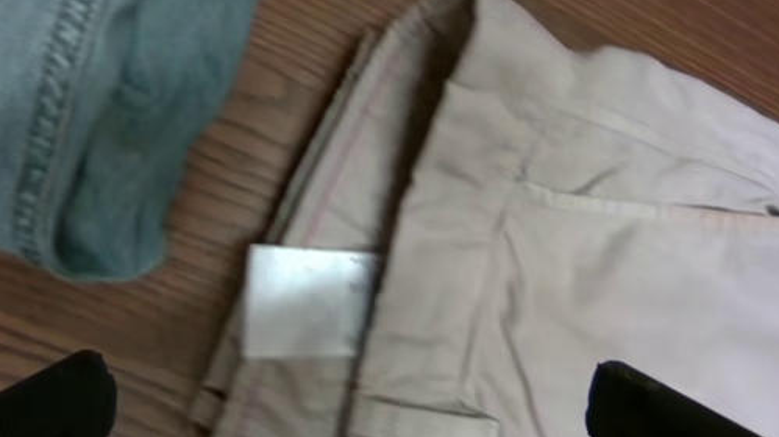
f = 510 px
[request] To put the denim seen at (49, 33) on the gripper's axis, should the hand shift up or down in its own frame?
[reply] up
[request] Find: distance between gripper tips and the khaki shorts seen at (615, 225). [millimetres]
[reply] 195
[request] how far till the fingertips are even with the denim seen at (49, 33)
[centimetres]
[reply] 8.1
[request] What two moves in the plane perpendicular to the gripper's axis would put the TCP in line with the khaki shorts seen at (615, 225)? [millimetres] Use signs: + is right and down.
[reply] 127, 45
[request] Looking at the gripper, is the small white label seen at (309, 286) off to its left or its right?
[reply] left
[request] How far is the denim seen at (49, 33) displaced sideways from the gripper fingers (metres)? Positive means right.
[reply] -0.087
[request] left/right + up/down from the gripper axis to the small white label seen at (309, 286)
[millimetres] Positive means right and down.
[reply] -16, 48
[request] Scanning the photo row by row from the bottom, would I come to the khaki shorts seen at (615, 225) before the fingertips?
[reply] no
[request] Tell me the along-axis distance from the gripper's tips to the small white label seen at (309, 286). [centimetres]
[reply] 9.7
